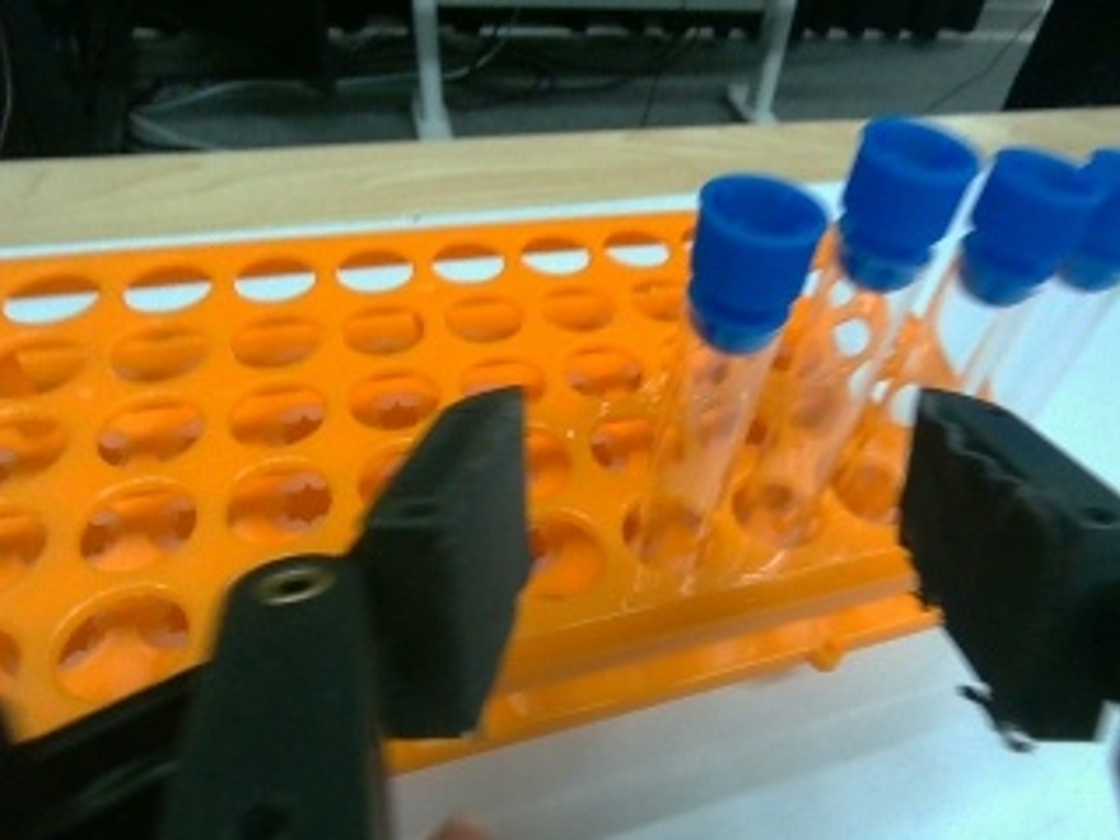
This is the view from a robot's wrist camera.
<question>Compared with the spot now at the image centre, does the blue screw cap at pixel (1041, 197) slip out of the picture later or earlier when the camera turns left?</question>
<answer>earlier</answer>
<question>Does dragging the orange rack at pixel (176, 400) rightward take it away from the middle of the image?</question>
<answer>no</answer>
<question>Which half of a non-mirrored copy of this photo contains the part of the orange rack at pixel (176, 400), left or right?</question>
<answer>left</answer>
